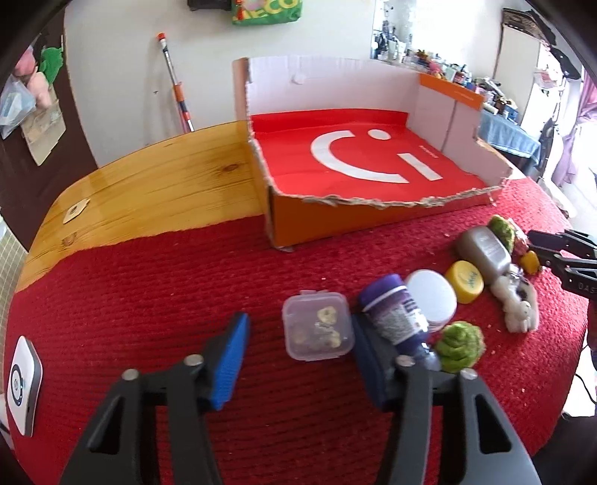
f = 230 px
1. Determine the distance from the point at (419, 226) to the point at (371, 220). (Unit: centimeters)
5.4
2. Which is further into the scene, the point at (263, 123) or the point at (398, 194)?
point at (263, 123)
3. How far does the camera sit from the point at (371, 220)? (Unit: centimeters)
14.8
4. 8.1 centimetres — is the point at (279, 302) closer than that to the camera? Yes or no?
no
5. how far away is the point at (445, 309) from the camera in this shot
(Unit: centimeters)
11.4
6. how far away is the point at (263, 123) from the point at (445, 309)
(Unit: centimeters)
28.0
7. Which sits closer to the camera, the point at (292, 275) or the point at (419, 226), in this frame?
point at (292, 275)
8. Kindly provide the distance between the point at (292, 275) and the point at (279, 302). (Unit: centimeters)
1.9
